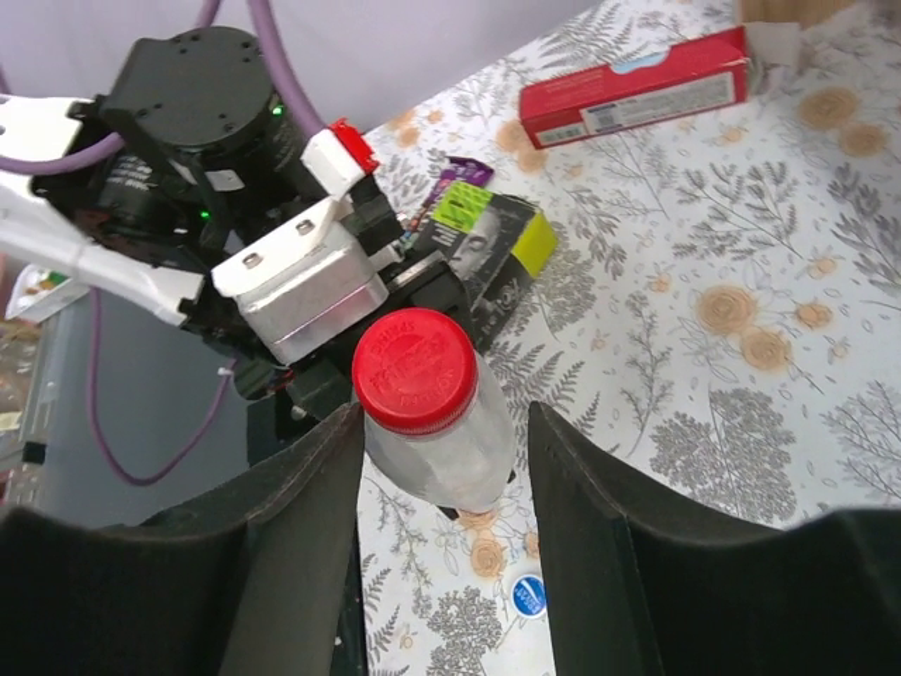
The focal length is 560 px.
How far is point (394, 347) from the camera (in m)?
0.133
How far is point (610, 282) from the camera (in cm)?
45.4
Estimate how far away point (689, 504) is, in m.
0.082
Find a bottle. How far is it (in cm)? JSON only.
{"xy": [439, 423], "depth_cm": 12.6}
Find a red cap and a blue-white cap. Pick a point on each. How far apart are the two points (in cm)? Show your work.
Red cap: pixel (414, 372), depth ≈ 12.9 cm
Blue-white cap: pixel (530, 599), depth ≈ 37.9 cm
Offset in the image plane ≈ 18.0 cm
Depth offset = 37.9 - 12.9 = 25.0 cm
Straight-line distance = √(offset in the image plane² + depth offset²) = √(18.0² + 25.0²) = 30.8 cm
